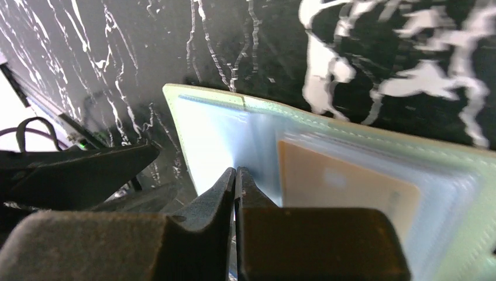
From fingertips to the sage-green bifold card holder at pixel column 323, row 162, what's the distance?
Something like 5.8 centimetres.
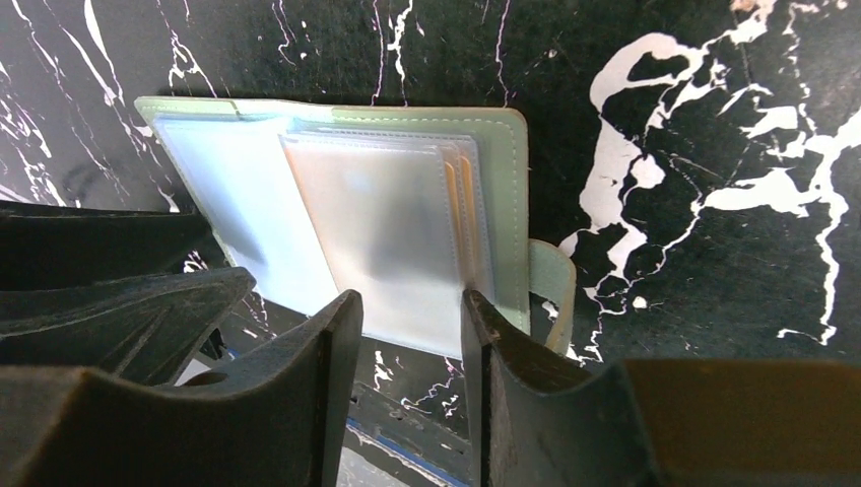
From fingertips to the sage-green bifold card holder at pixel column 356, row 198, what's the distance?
Something like 4.0 centimetres.
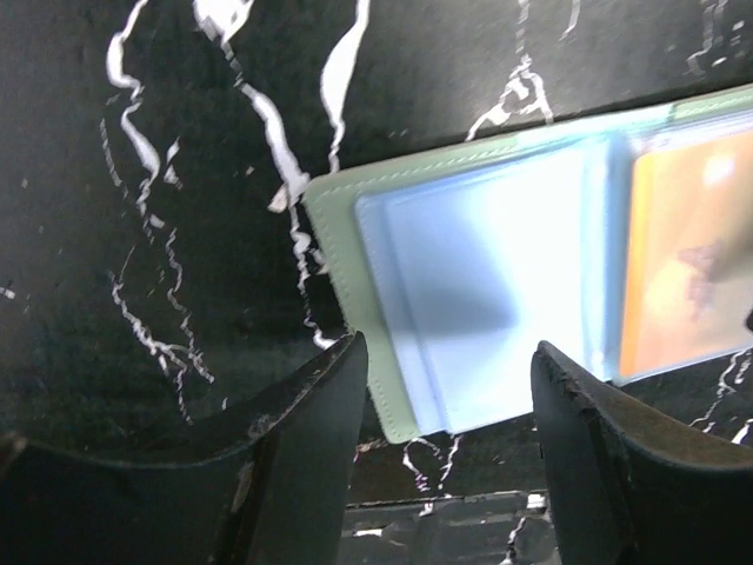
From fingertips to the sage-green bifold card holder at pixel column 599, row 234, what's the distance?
Something like 5.8 centimetres.
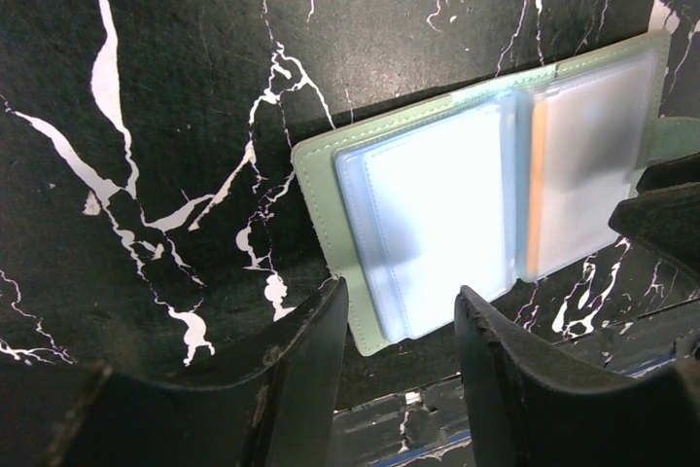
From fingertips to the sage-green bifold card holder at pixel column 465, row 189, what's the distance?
Something like 4.7 centimetres.
